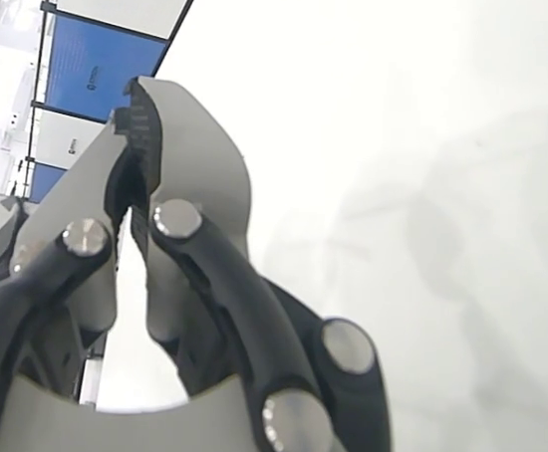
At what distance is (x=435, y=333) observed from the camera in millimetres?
159

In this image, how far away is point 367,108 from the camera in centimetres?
19.9

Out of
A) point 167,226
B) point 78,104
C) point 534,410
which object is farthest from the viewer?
point 78,104

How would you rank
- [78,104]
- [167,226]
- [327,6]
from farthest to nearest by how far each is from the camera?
[78,104]
[327,6]
[167,226]

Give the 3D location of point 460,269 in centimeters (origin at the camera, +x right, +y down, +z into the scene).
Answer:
(4.9, 0.9, 15.4)

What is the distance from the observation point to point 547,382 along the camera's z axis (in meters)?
0.132

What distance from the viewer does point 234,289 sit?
82 millimetres

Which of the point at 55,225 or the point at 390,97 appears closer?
the point at 55,225

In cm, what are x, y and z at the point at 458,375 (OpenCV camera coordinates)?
(4.5, 3.6, 15.1)

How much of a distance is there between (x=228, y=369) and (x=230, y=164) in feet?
0.148

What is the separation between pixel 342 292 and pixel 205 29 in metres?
0.343

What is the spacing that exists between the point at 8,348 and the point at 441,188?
13.6 cm

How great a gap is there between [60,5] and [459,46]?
309.0cm

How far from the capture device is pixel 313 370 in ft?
0.265

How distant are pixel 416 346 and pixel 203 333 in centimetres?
9.3

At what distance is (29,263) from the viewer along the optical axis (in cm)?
8.0

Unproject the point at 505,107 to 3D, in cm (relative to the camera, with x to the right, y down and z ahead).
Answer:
(6.3, -3.6, 14.7)

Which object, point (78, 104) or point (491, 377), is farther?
point (78, 104)

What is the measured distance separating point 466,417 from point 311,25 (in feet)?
0.614

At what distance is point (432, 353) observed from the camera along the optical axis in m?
0.159

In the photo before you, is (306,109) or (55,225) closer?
(55,225)

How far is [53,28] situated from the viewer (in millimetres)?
2677

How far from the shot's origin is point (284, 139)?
0.844ft
